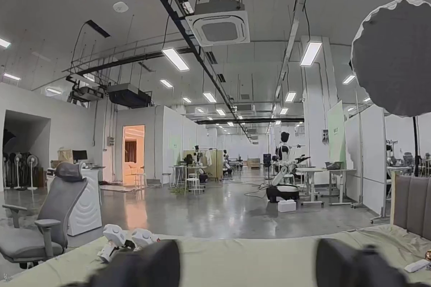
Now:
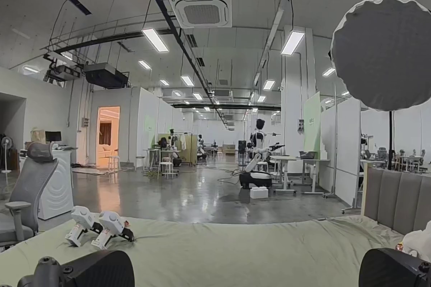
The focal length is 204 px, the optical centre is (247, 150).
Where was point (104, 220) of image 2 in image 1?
[137, 238]
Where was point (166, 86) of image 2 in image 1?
[188, 103]
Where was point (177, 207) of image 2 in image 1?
[204, 223]
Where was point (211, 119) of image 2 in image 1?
[234, 133]
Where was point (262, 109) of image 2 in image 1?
[285, 121]
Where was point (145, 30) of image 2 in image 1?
[165, 50]
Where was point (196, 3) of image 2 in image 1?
[213, 21]
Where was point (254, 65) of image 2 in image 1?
[275, 78]
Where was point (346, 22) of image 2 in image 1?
[363, 31]
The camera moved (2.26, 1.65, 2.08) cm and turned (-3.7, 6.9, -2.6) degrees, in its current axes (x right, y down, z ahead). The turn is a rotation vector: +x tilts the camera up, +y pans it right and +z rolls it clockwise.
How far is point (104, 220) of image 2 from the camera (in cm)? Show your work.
In image 1: (137, 238)
Lens distortion: too large to triangulate
Depth by eye ≈ 75.9 cm
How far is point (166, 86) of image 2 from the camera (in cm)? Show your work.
In image 1: (188, 103)
Lens distortion: too large to triangulate
Depth by eye ≈ 770.6 cm
